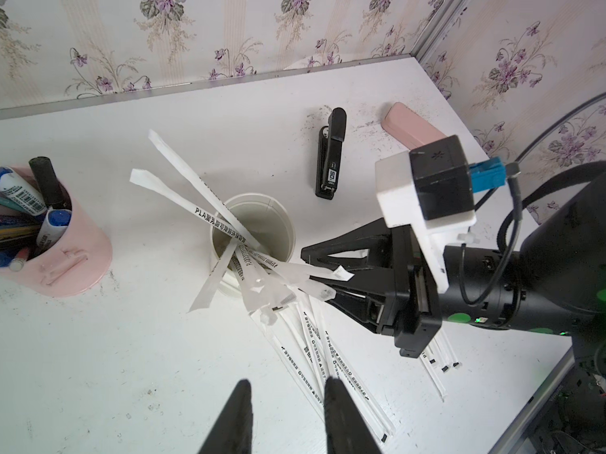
fingertip plane to the stapler at [329, 164]: 15.7 inches.
the storage container at [252, 199] lateral position vs fingertips: Left: 2.0 inches.
tool tip to the straws at [201, 212]: 7.8 inches.
forward reach from the gripper tips to the storage container at [252, 199]: 9.4 inches.
